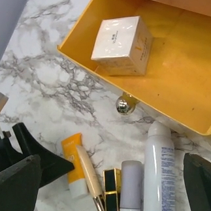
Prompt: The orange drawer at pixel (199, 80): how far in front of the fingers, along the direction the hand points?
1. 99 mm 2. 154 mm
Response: 2

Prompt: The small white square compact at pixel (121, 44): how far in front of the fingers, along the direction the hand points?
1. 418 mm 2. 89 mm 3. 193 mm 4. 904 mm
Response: 3

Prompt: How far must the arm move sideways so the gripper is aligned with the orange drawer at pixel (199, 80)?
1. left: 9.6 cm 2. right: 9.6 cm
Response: 2

